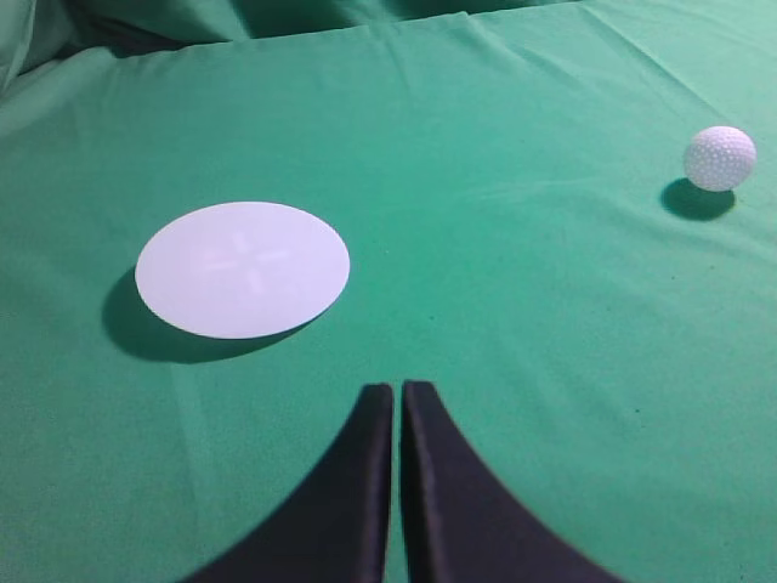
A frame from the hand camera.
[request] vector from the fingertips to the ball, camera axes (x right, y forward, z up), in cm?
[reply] (19.2, 23.4, 9.9)
